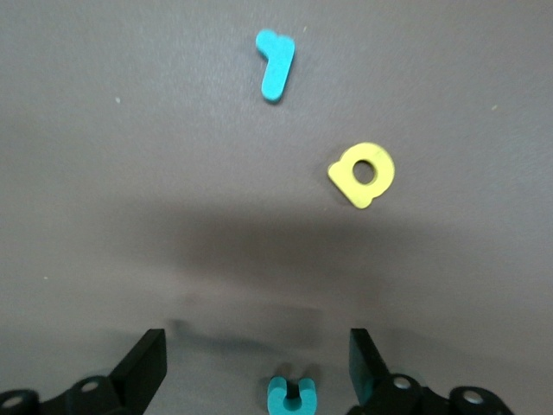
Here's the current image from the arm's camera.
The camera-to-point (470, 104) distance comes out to 14.7 centimeters.
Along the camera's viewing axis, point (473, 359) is 16.7 centimeters out.
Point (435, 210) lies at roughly 15.5 centimeters from the camera.
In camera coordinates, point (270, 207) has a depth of 15.4 centimeters.
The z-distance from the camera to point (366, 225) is 15.6 centimeters.
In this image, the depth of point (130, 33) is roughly 14.2 centimeters.
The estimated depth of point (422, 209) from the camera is 15.5 centimeters.
